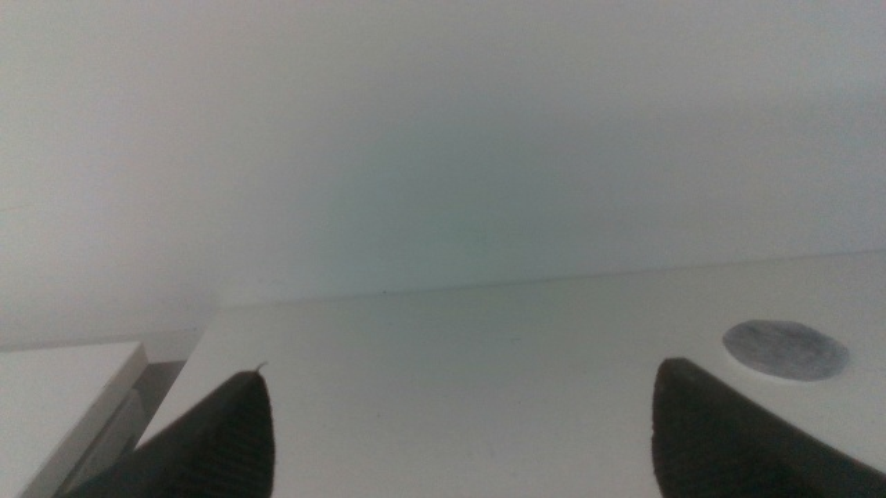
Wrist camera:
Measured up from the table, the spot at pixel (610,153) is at 5.1 in.
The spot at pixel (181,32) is 10.7 in above the table.
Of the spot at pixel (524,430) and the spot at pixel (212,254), the spot at pixel (524,430) is lower.
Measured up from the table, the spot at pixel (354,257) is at 1.8 in.
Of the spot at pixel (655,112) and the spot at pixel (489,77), the spot at pixel (655,112) is lower.
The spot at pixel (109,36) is 10.8 in above the table.
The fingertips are 8.2 in off the table.
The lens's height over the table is 11.0 in.
